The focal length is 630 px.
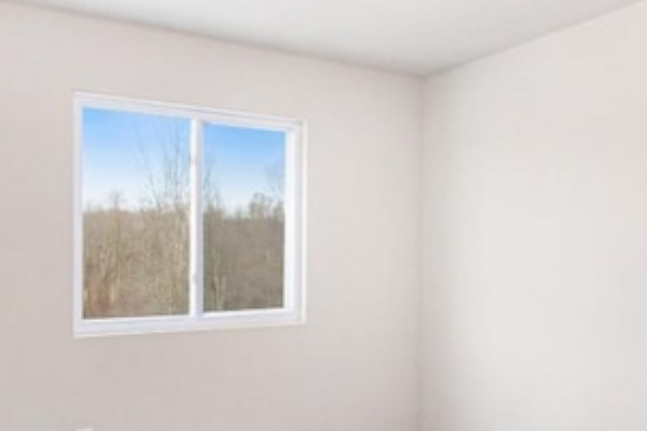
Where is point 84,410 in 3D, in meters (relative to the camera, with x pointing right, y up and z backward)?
(-1.17, -0.96, -3.11)

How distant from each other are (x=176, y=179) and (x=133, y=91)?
51 centimetres

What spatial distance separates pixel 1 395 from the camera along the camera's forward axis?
2922 mm

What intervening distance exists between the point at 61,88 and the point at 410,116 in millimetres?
2108

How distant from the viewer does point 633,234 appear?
2807 mm

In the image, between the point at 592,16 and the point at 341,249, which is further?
the point at 341,249

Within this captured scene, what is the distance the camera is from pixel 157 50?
337 centimetres

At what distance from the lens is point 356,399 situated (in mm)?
3890

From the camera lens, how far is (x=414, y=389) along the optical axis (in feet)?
13.5

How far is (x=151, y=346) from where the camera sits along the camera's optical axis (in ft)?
10.8

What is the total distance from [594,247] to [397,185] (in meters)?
1.43

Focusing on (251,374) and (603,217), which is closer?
(603,217)

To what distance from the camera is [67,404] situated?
3.07 m

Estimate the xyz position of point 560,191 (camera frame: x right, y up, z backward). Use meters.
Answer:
(1.22, 0.12, -3.19)

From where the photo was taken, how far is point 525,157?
340 cm

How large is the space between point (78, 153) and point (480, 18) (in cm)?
208

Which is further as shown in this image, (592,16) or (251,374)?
(251,374)

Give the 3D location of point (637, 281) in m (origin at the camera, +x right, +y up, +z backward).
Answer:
(1.42, -0.30, -2.78)

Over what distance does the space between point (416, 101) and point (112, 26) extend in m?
1.93

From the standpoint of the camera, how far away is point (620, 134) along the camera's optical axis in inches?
114

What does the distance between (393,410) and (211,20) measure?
8.45 feet
